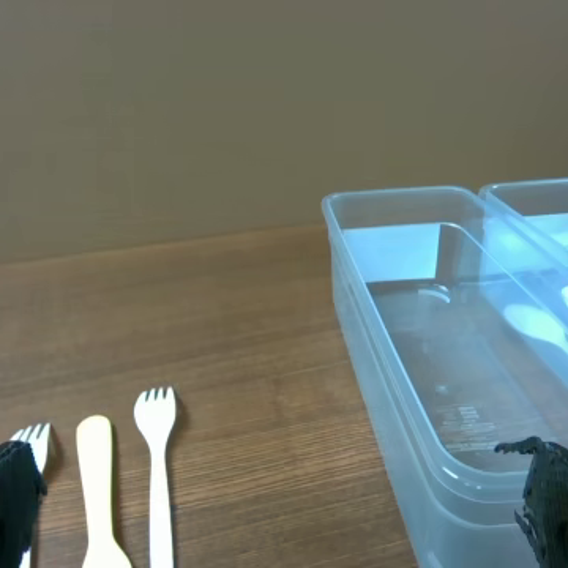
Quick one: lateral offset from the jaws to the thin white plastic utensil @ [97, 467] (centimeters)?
11.5 to the left
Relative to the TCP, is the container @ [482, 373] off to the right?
Yep.
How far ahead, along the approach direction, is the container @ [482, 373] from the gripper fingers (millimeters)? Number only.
244
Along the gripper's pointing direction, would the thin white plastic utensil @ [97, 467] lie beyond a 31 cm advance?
Nope.
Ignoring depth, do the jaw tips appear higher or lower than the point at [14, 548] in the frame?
Higher.
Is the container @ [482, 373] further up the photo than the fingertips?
Yep.
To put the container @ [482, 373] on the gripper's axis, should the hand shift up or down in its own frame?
down
